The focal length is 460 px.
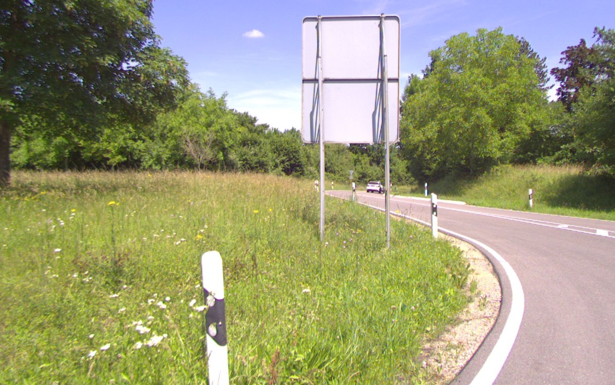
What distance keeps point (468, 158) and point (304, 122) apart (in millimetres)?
30937

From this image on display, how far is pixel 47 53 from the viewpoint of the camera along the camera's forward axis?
11403mm

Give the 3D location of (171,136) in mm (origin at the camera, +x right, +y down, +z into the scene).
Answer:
(-12672, -5063, 43076)

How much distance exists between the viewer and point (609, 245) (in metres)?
9.57

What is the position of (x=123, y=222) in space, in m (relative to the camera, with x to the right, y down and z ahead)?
(-3.12, 0.48, 7.94)

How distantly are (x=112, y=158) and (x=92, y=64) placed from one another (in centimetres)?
3216

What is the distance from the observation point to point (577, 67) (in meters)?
46.1

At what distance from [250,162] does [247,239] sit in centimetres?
4301

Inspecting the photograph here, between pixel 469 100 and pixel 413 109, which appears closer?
pixel 469 100

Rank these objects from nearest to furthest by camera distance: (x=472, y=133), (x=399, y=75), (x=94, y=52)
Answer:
(x=399, y=75), (x=94, y=52), (x=472, y=133)

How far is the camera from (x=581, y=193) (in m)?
23.3

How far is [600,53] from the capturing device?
144ft

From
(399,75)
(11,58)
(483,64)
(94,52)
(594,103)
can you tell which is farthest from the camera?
(483,64)

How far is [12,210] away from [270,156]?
4629cm

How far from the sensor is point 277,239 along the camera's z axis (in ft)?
25.5

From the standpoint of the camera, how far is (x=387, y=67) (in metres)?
9.25

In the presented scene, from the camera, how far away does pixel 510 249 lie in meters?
8.79

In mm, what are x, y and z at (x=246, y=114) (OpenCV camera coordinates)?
(-8952, -11040, 67152)

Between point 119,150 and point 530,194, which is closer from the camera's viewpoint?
point 530,194

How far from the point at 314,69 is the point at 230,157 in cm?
4057

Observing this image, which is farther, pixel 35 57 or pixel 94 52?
pixel 94 52

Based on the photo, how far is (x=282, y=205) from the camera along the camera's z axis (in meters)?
10.2

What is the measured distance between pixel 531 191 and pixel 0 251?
90.5 ft
